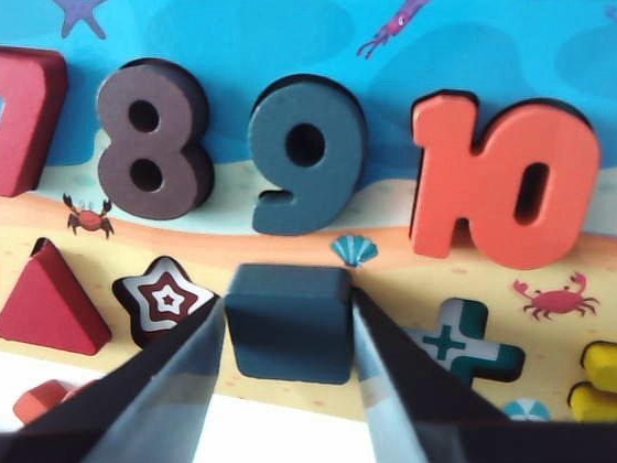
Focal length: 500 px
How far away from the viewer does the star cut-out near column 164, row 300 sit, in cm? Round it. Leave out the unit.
17
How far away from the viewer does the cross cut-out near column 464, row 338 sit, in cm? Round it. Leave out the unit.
15
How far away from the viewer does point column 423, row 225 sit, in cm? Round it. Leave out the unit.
13
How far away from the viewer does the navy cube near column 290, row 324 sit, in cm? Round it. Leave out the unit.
12
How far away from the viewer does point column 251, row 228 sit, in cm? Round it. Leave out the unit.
15
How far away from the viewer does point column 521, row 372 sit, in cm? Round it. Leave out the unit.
15
